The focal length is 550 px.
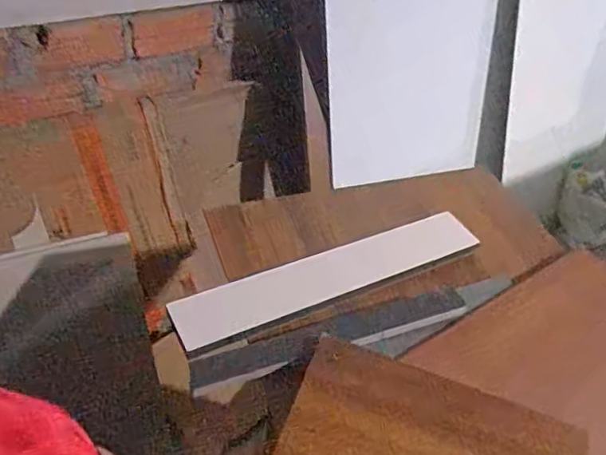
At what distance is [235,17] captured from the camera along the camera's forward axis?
113.9cm

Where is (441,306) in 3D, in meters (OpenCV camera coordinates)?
(0.157, 0.090, 0.625)

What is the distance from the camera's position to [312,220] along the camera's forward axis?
0.82 meters

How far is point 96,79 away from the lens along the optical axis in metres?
1.06

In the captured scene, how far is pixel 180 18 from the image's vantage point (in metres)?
1.10

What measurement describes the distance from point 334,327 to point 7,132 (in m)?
0.80

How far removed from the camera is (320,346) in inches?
22.79

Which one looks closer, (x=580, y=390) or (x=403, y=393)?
(x=403, y=393)

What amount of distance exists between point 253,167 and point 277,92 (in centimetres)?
18.9

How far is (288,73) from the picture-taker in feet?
4.20

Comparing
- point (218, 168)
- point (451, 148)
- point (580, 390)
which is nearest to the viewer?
point (580, 390)

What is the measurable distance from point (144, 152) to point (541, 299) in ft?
2.73

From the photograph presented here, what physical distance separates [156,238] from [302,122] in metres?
0.44

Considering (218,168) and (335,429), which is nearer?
(335,429)

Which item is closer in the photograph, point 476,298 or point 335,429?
point 335,429

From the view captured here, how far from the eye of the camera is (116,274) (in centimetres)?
105.6

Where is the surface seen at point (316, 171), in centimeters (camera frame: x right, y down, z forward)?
(3.4, -14.5, 142.1)

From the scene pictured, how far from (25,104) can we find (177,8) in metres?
0.34

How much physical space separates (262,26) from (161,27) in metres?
0.21

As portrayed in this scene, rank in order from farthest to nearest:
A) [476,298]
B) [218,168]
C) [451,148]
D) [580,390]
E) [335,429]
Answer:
[451,148] > [218,168] > [476,298] > [580,390] > [335,429]

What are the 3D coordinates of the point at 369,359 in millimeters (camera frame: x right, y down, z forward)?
(69, 137, 574)

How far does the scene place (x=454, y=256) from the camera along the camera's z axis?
0.72 metres

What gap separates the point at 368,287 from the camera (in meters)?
0.66
